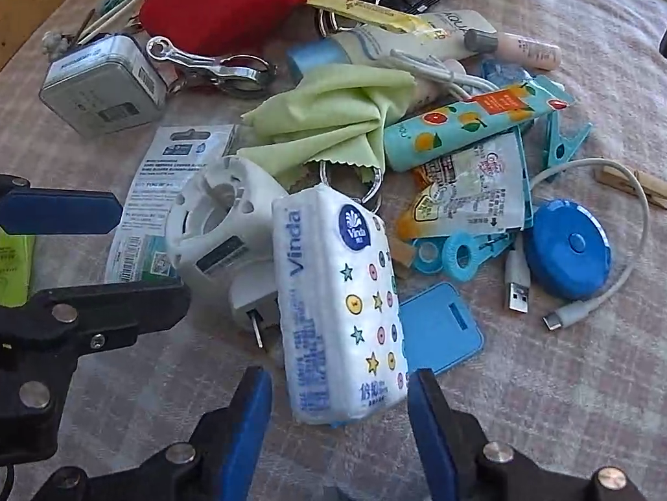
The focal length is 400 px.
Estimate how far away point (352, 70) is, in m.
0.181
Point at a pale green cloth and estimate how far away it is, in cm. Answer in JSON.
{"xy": [335, 115], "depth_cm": 18.0}
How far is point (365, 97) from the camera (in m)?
0.183
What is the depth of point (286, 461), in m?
0.162
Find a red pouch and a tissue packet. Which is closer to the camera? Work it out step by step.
Red pouch: at (216, 0), depth ≈ 20.5 cm
Tissue packet: at (335, 270), depth ≈ 12.1 cm
Compare the depths: 12.1 < 20.5
Closer: tissue packet
